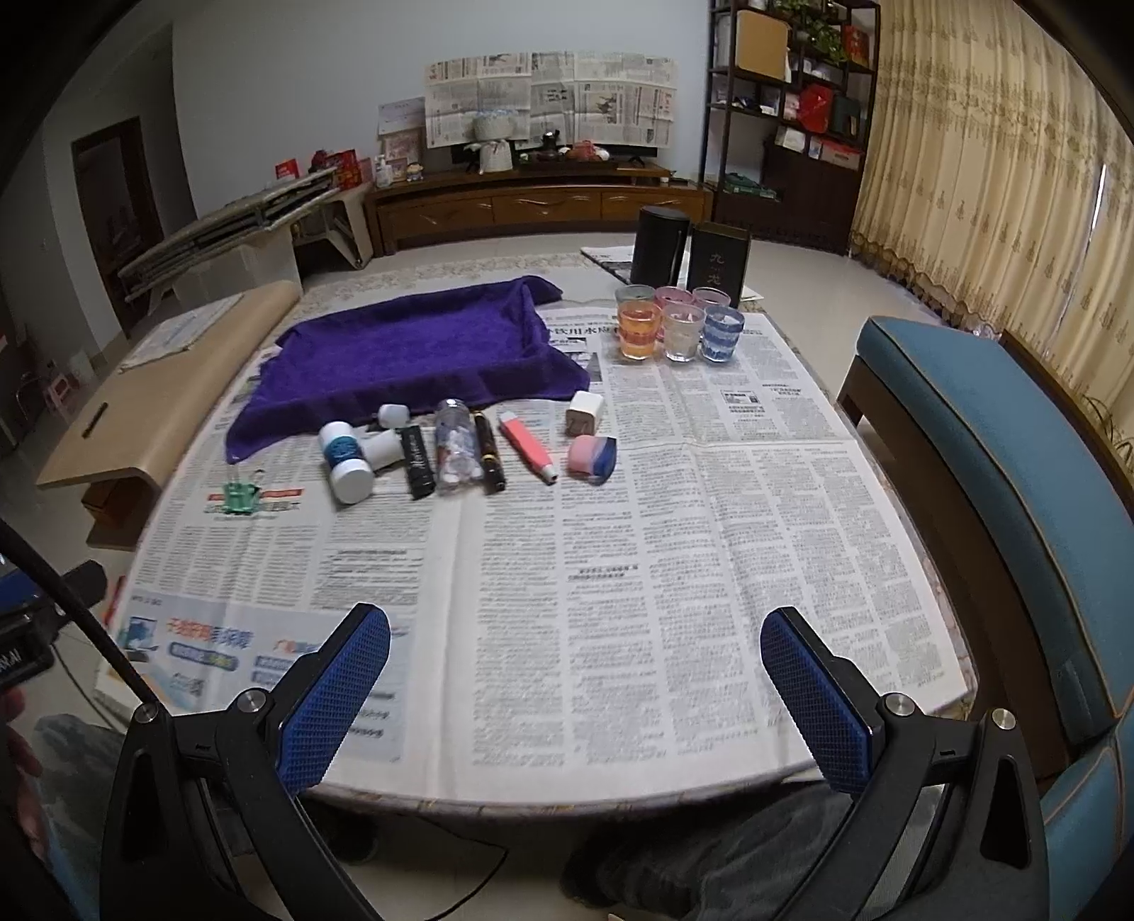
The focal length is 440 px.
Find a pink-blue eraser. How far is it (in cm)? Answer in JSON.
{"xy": [592, 458], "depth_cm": 33.1}
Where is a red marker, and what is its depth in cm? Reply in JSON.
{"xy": [529, 447], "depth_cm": 34.9}
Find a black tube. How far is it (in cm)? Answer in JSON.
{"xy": [419, 461], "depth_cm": 33.9}
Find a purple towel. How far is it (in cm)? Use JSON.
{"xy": [419, 355], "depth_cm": 45.7}
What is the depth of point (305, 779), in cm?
5.6
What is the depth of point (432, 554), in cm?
29.4
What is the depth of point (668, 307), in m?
0.436
